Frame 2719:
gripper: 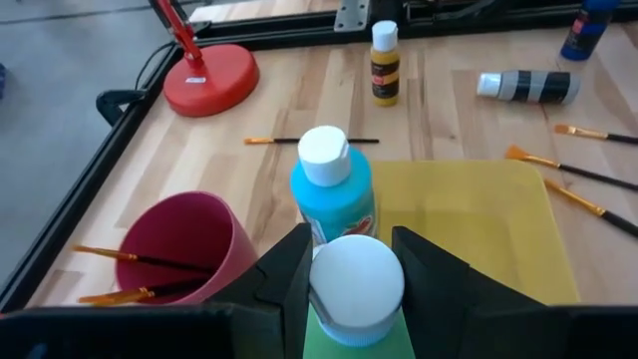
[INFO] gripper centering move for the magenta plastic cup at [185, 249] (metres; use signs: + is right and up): [-0.111, -0.071]
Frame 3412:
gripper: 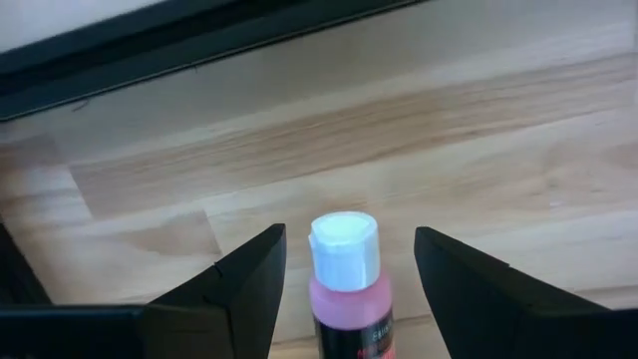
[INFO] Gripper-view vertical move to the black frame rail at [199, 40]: up
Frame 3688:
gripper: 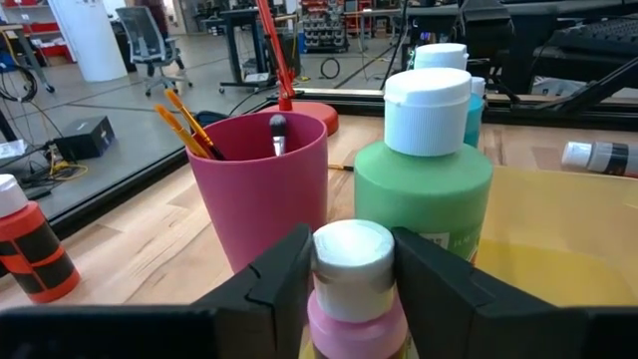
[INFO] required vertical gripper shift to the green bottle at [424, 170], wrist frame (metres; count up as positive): +0.024
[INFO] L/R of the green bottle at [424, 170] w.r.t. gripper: right
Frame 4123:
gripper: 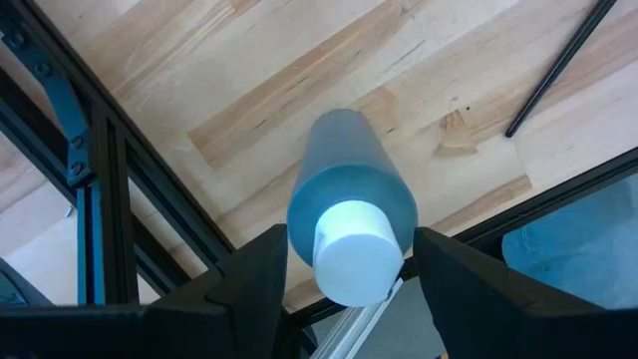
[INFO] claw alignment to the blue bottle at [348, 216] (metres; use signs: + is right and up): [-0.002, +0.011]
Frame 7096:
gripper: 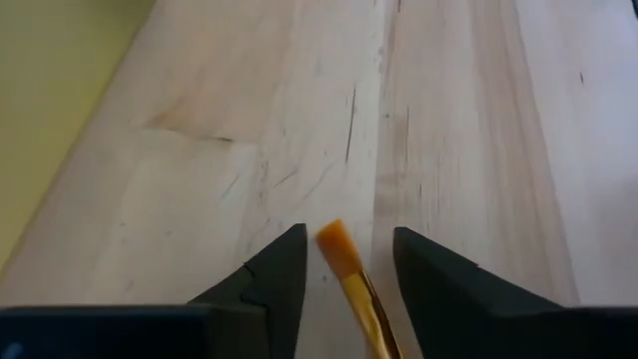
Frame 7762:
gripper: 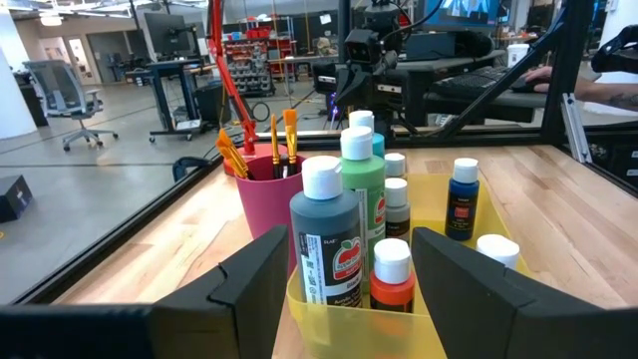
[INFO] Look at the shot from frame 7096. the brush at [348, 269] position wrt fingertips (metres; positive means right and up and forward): [-0.001, -0.009, -0.005]
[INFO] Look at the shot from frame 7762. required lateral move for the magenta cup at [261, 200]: left
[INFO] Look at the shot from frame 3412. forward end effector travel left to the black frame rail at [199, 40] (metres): 0.017
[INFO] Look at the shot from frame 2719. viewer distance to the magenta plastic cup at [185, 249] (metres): 0.236
